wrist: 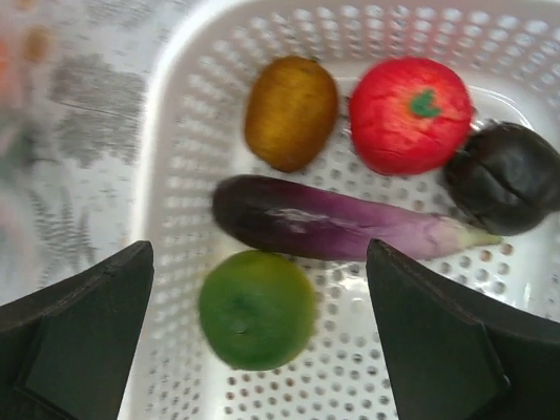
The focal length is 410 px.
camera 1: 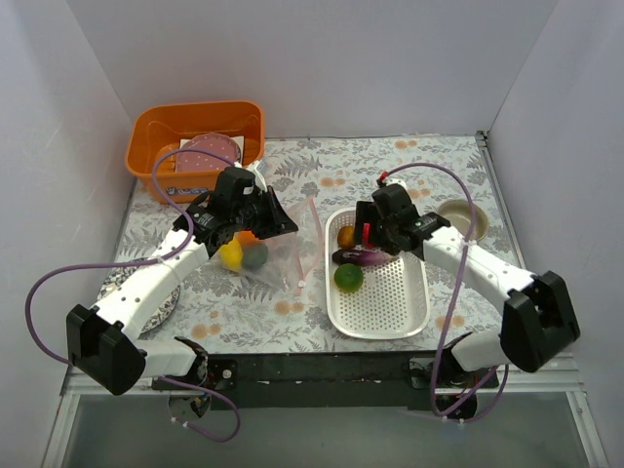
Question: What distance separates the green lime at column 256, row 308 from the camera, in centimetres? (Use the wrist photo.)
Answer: 23.6

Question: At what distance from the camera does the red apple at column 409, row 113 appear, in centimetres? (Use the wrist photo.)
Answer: 19.4

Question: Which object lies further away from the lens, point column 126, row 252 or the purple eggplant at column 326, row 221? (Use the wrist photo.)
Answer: purple eggplant at column 326, row 221

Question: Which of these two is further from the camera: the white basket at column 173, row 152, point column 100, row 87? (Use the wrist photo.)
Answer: point column 100, row 87

